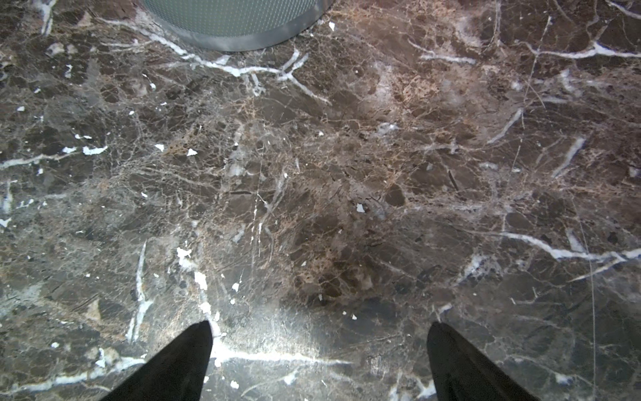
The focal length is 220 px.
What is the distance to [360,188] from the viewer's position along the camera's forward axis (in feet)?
0.610

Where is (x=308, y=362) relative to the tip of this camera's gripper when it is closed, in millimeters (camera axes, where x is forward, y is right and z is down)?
(76, -6, 59)

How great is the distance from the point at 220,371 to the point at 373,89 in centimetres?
24.7

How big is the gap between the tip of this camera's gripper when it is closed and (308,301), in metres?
0.084

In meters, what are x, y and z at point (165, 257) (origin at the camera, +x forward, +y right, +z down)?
(0.182, -0.123, 0.038)

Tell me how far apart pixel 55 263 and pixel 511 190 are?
0.376 m

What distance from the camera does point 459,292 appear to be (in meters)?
0.174

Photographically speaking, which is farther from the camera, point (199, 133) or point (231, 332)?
point (199, 133)

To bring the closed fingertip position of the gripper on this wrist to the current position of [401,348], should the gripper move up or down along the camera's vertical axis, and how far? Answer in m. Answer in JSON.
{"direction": "down", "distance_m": 0.049}

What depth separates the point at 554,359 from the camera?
0.167 meters

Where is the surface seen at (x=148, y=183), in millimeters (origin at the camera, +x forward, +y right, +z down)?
(190, -143, -18)

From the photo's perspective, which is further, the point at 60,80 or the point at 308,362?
the point at 60,80

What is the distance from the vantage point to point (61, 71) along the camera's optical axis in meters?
0.204

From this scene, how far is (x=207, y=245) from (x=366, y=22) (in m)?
0.230

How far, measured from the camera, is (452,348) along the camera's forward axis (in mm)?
76

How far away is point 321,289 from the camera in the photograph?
0.580 feet

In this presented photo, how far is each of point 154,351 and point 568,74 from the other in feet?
1.322

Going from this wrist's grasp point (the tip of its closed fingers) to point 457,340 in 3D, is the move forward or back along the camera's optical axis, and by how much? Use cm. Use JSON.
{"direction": "back", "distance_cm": 1.7}

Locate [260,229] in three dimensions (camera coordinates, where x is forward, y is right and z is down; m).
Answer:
(0.183, -0.046, 0.017)

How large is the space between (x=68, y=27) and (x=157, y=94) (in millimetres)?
109

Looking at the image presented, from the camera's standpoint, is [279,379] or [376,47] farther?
[376,47]

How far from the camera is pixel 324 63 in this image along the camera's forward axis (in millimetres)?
201

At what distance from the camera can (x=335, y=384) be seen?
0.168 m

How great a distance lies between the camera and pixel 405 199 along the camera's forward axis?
7.25 inches

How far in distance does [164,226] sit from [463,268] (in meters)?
0.243
